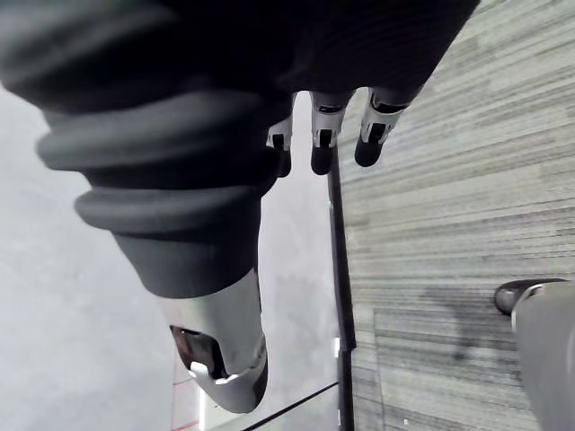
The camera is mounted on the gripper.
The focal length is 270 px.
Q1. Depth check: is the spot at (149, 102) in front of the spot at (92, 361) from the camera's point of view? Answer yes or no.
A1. Yes.

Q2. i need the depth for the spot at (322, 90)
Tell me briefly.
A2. Roughly 0.072m from the viewpoint.

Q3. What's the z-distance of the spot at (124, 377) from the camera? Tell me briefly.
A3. I'd estimate 0.303m.

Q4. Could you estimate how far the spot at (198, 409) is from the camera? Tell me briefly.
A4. Close to 0.361m.

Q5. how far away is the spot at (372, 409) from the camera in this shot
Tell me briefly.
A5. Maybe 0.612m.

